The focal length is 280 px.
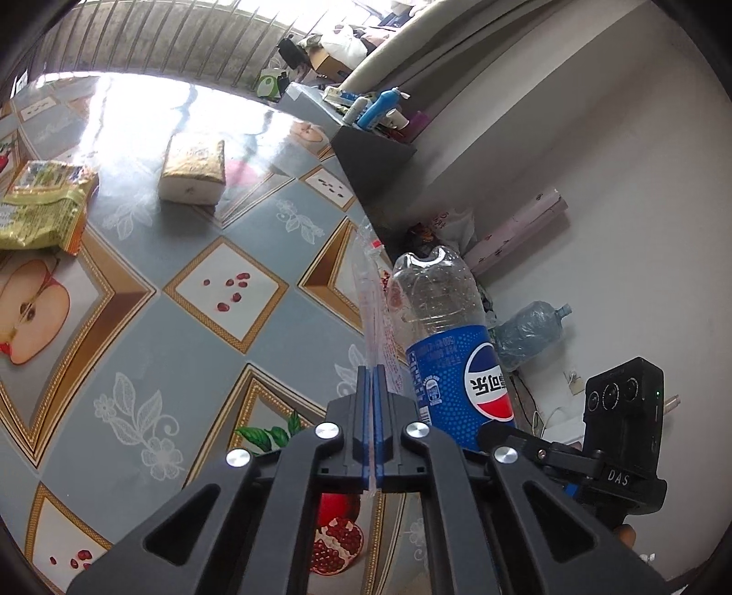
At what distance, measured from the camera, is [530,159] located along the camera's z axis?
4.080 ft

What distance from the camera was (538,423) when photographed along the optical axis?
1356 mm

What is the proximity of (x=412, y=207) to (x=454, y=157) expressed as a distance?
0.332 m

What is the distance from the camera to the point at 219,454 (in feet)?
0.388

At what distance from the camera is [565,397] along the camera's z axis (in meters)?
1.313

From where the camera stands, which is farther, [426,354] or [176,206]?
[176,206]

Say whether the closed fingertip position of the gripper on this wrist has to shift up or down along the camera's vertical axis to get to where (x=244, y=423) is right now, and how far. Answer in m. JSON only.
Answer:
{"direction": "down", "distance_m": 0.029}

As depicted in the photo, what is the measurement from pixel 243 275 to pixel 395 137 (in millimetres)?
1084

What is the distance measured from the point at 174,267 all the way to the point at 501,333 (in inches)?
59.34

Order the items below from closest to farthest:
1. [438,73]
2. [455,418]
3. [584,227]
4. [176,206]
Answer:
1. [455,418]
2. [176,206]
3. [438,73]
4. [584,227]

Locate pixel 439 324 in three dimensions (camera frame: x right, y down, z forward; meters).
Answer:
(0.039, 0.009, 0.147)

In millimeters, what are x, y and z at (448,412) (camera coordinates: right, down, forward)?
(45, 57, 141)

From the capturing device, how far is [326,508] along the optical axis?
0.132 m

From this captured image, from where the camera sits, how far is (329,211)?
0.961 ft

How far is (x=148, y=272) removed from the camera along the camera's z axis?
0.139m

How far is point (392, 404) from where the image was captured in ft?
0.297

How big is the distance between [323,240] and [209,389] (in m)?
0.174

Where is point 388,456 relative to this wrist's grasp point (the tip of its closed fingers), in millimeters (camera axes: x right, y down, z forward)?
(6, 6, -60)

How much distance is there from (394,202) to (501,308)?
90.3 centimetres

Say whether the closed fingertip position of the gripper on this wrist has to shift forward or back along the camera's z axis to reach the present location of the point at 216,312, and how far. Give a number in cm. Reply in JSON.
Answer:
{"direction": "forward", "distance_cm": 2.9}

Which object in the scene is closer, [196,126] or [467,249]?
[196,126]

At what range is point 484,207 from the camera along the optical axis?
1547 mm

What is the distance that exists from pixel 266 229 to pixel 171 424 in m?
0.170

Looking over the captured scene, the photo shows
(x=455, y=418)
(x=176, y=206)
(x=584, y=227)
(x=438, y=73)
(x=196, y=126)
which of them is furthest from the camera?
(x=584, y=227)

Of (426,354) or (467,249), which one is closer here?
(426,354)

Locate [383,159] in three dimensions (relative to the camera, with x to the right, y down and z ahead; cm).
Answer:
(7.2, -61.6, 104.9)

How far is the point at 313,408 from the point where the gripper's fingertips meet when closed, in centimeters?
5.7
